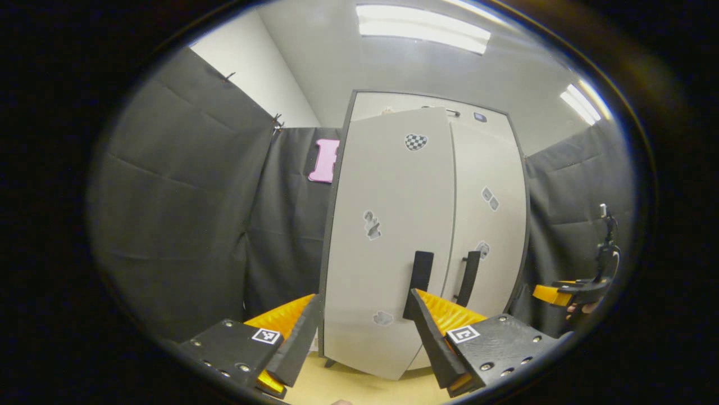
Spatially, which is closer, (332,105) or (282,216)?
(282,216)

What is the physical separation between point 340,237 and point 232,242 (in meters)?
0.810

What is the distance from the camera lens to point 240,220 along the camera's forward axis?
34.84 inches

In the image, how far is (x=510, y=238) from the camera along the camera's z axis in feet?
1.092

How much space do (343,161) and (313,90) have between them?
218.3 centimetres

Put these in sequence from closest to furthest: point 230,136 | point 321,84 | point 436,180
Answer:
point 436,180 < point 230,136 < point 321,84

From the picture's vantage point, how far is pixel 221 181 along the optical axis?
75.6cm

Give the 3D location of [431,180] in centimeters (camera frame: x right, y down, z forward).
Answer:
(15.4, -6.1, 37.0)

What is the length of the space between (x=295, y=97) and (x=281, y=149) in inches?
49.06

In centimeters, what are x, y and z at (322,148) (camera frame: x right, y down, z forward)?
(-25.2, -42.4, 110.5)

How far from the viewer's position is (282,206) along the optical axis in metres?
1.007

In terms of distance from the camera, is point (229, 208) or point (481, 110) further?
point (229, 208)

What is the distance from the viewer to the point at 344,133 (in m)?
0.482

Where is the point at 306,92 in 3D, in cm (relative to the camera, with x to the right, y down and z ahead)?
(-72.7, -171.6, 188.1)

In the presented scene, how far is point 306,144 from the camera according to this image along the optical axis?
1118 millimetres

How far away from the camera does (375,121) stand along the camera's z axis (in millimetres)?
454

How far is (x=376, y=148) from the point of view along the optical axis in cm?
43.8

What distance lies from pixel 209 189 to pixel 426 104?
1.055 metres

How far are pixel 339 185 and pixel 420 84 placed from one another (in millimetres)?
2046

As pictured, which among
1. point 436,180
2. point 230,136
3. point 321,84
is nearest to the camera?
point 436,180

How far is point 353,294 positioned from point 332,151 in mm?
973

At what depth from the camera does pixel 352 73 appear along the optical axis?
1538 mm

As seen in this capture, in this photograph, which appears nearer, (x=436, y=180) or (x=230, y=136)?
(x=436, y=180)
